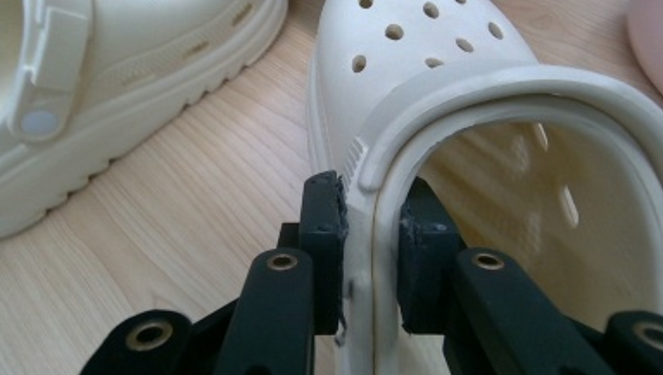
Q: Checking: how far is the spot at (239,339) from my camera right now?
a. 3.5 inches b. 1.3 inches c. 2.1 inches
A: c. 2.1 inches
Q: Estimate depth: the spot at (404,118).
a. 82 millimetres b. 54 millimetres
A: a. 82 millimetres
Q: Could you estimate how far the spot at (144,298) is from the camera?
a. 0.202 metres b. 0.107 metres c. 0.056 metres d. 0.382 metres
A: a. 0.202 metres
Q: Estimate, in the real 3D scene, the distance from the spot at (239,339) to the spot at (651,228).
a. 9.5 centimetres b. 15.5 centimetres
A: a. 9.5 centimetres
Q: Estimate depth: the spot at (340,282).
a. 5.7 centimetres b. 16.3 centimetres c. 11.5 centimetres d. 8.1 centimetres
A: d. 8.1 centimetres
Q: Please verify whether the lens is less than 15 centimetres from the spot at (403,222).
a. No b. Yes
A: b. Yes
